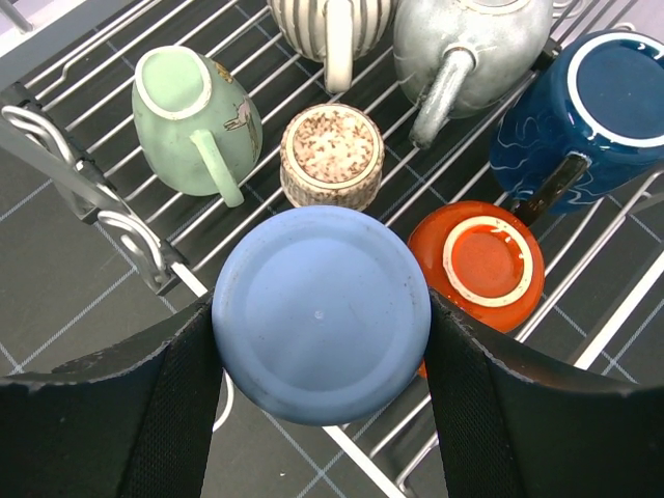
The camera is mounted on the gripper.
Let me know the depth of pixel (412, 213).

Pixel (412, 213) is at a depth of 33.2 centimetres.

Let me know the depth of pixel (6, 196).

Pixel (6, 196) is at a depth of 32.0 centimetres.

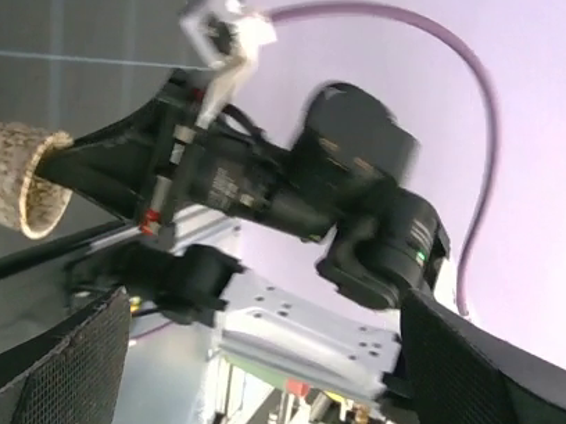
Let me know the depth of pixel (307, 341).

Pixel (307, 341) is at a depth of 56.9 centimetres.

Let me know the depth of pixel (67, 178).

Pixel (67, 178) is at a depth of 36.6 centimetres.

